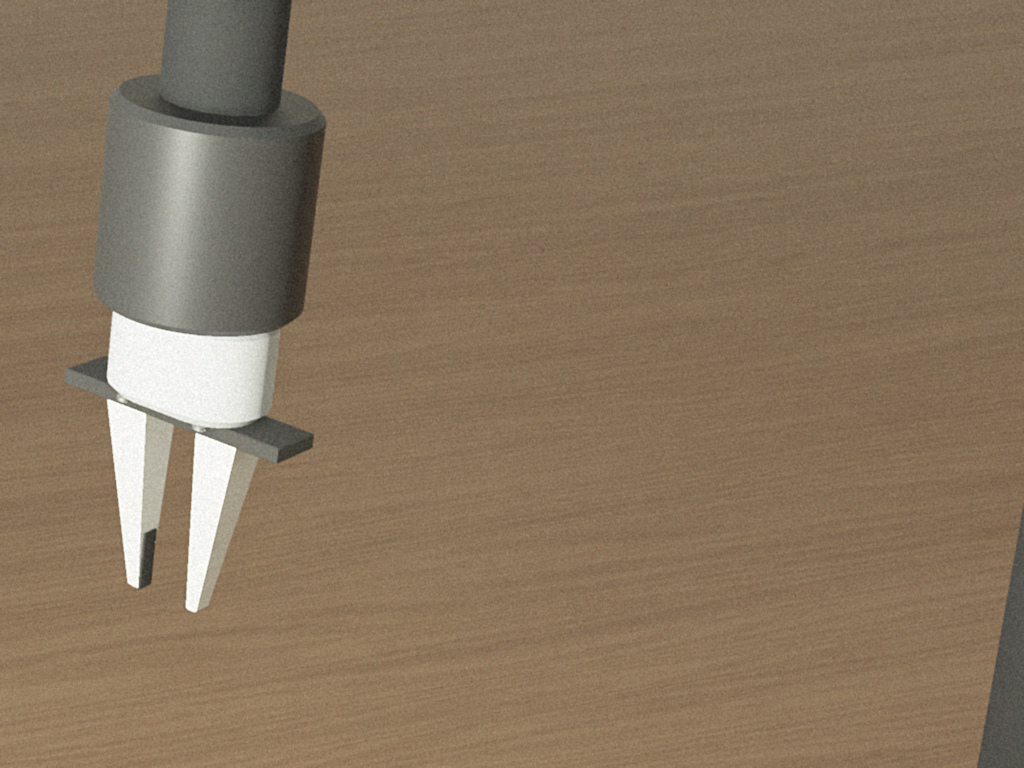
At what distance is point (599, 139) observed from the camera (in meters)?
2.006

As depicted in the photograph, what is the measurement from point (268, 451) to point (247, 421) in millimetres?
16

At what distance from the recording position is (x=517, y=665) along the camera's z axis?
128.3 centimetres

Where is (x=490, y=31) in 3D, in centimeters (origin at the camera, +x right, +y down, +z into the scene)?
(-2.1, -35.2, 227.3)

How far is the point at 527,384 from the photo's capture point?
159.0 centimetres

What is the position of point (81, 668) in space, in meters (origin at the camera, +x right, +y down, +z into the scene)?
(-0.243, 0.161, 1.286)

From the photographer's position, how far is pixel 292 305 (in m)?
0.784

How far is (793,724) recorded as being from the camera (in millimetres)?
1230

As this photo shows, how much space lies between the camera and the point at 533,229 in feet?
6.008

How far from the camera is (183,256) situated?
0.756 m

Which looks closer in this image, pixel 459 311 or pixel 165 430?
pixel 165 430

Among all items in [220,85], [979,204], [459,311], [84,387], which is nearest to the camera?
[220,85]

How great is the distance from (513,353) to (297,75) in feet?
2.069

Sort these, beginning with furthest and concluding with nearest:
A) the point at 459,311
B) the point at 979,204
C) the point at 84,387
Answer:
1. the point at 979,204
2. the point at 459,311
3. the point at 84,387

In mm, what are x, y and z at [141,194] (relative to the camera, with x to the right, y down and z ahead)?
(-123, -63, 754)

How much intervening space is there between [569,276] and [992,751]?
861 mm

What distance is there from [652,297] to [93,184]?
518mm

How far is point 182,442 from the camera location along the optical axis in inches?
59.87

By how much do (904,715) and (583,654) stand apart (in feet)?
0.602

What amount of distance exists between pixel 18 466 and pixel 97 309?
0.240m

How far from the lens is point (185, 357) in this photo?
782 millimetres

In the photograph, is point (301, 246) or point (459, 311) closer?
point (301, 246)

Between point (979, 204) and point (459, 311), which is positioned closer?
point (459, 311)
